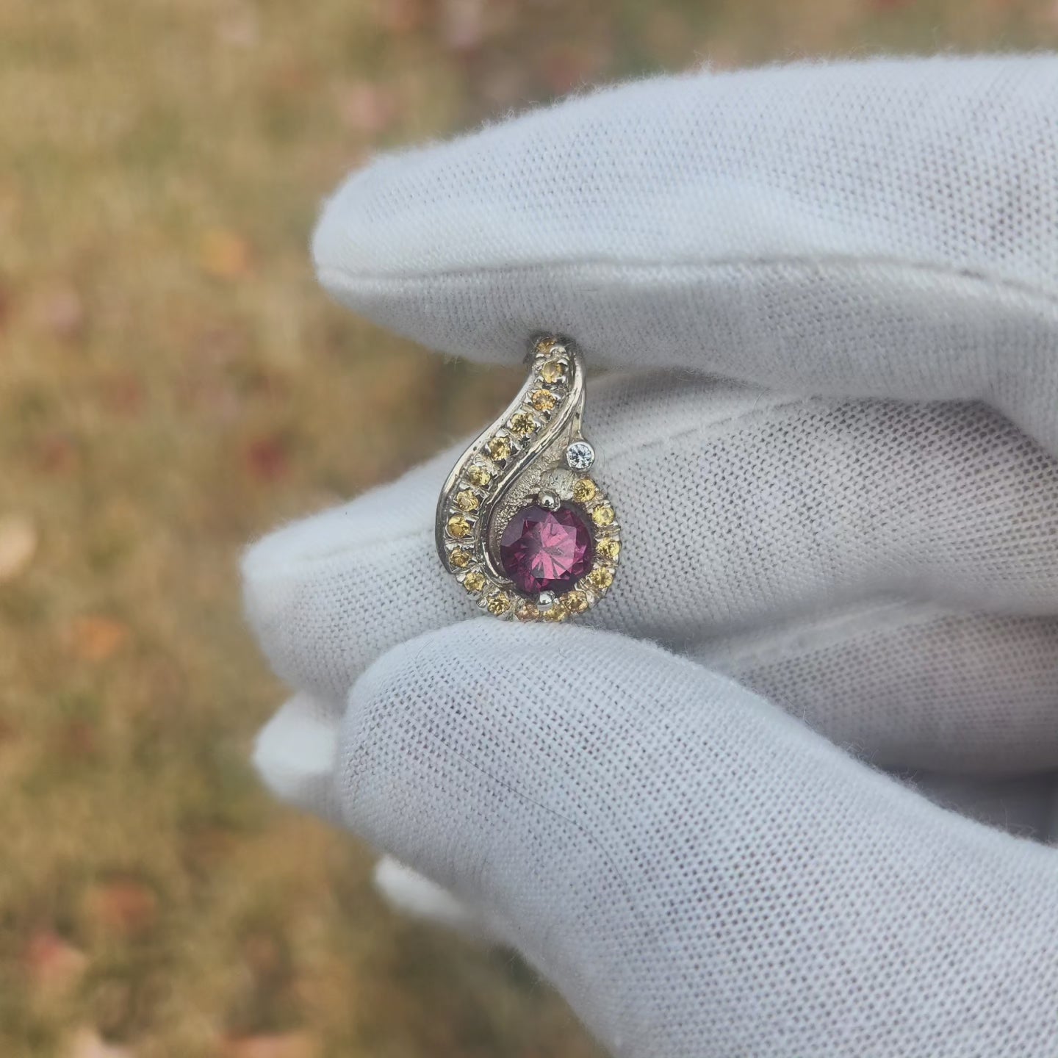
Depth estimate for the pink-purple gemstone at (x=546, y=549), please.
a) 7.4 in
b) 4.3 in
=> b)
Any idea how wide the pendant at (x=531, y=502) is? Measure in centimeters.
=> 1.2 cm.
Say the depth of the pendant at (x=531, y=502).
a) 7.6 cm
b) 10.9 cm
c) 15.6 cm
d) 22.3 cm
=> b)
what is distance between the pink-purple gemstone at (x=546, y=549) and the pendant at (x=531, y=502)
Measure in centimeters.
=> 0.3 cm.
